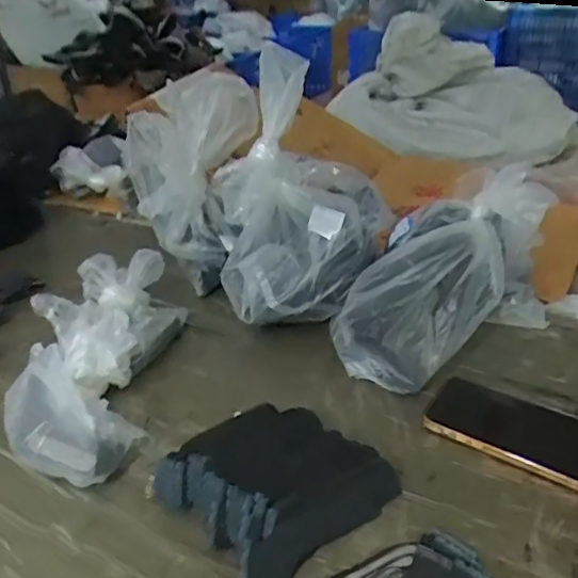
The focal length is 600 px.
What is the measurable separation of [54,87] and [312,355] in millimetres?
2359

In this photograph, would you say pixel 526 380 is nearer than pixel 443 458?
No

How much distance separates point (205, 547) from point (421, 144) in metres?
0.916

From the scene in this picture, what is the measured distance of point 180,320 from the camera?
699 mm

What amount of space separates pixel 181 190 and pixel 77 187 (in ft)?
1.347

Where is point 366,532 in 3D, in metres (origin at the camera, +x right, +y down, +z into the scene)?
(0.058, 0.183, 0.455)

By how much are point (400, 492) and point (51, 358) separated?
13.10 inches

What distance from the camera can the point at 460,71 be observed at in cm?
111.8

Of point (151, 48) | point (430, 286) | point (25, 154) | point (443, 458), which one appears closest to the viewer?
point (443, 458)

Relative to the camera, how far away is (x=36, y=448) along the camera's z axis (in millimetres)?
526

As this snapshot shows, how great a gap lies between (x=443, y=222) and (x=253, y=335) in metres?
0.242

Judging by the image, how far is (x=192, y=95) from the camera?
27.17 inches

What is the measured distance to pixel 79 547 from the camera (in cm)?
46.0

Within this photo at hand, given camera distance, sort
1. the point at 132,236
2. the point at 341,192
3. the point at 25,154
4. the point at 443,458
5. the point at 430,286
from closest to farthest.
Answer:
1. the point at 443,458
2. the point at 430,286
3. the point at 341,192
4. the point at 132,236
5. the point at 25,154

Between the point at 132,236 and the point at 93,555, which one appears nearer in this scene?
the point at 93,555

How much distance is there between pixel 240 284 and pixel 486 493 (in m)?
0.320

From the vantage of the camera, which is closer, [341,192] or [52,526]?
[52,526]

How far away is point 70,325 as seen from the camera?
0.624m

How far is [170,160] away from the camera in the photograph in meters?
0.646

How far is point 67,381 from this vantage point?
54.6 centimetres

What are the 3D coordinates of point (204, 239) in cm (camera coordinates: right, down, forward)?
(-10.1, -5.9, 72.1)

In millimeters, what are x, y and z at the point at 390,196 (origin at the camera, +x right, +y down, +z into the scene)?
(171, -155, 1015)

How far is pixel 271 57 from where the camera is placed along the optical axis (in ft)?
1.997
